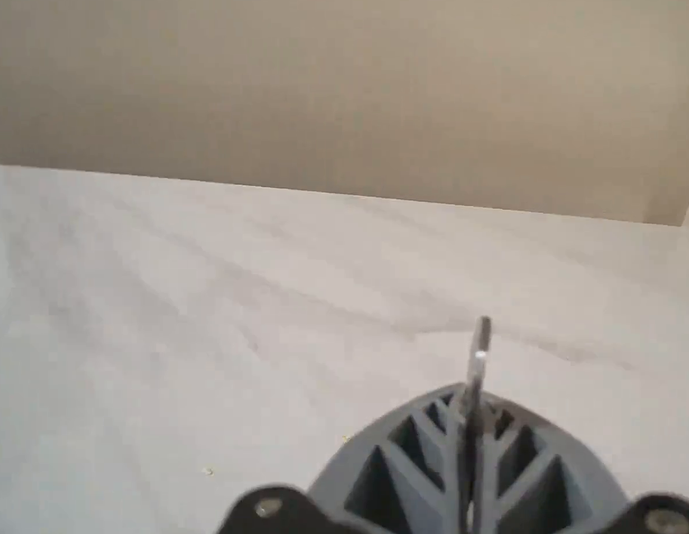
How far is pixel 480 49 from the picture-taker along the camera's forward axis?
0.907 meters

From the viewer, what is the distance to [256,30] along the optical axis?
84.6 cm

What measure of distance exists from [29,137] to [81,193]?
270 mm

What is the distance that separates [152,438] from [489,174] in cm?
80.8

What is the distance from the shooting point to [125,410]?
0.388 meters

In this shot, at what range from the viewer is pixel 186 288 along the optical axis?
1.747 feet

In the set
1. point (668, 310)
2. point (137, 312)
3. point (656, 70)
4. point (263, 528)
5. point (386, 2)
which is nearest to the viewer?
point (263, 528)

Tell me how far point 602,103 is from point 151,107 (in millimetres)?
794

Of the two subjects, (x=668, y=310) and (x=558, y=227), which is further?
(x=558, y=227)

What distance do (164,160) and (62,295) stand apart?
1.530 feet

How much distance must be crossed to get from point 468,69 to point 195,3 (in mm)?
442

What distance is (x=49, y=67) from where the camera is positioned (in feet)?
2.717

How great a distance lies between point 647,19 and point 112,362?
3.349 ft

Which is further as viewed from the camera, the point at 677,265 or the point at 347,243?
the point at 677,265

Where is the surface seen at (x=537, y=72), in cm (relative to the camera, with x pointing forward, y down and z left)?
(94.1, -34.9, -33.5)

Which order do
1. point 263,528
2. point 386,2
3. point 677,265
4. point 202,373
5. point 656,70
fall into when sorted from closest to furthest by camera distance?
point 263,528 → point 202,373 → point 677,265 → point 386,2 → point 656,70

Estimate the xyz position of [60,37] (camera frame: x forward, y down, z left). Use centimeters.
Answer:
(81.2, -32.3, 41.5)

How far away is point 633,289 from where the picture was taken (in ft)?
2.126

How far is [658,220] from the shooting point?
1.149 meters

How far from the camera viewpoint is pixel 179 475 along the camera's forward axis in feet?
1.133

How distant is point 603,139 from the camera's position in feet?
3.373

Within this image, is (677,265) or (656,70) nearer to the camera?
(677,265)

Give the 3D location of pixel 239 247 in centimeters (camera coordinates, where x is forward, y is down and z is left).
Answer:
(62.0, -2.0, 11.3)
